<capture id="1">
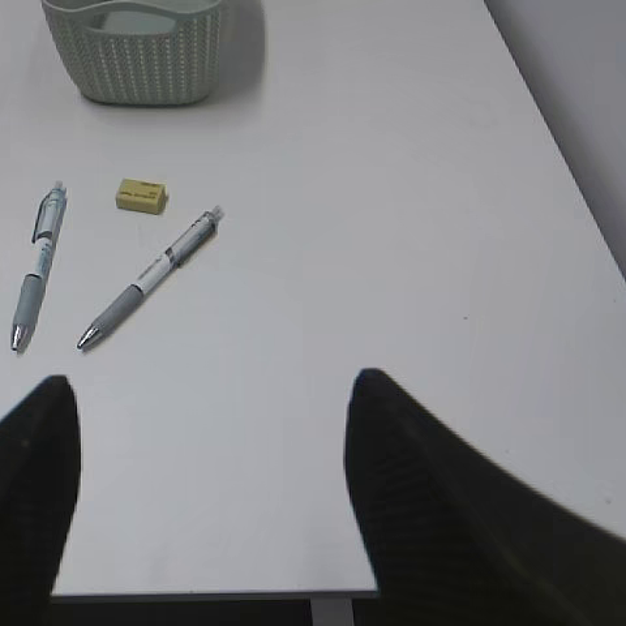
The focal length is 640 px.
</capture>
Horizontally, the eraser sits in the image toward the left.
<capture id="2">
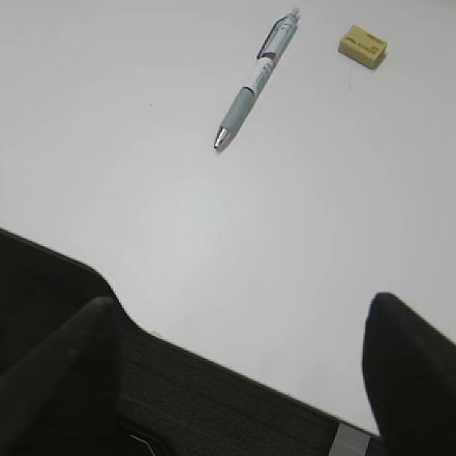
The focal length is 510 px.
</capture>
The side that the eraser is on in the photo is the right.
